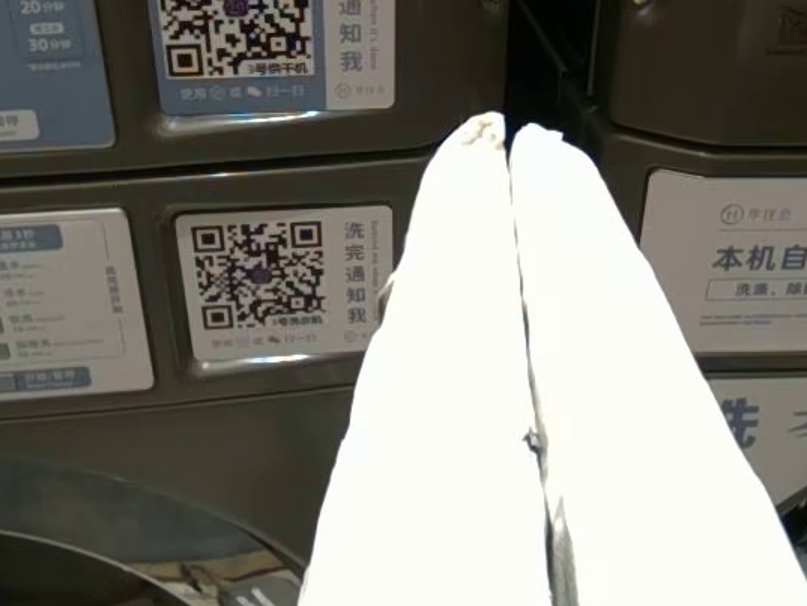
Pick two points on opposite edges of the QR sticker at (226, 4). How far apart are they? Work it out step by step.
Actual size ~ 6.3 cm
Edge pixels: (157, 6), (313, 2)
Size in pixels = sqrt((313 - 157)**2 + (6 - 2)**2) = 156 px
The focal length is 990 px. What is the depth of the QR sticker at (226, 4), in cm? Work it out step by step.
Distance = focal length * actual size / size in pixels = 990 * 6.3 / 156 = 40.0 cm
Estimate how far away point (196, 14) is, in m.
0.404
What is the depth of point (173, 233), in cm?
45.4
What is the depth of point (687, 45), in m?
0.436
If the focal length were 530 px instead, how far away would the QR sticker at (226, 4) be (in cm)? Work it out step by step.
Distance = focal length * actual size / size in pixels = 530 * 6.3 / 156 = 21.4 cm
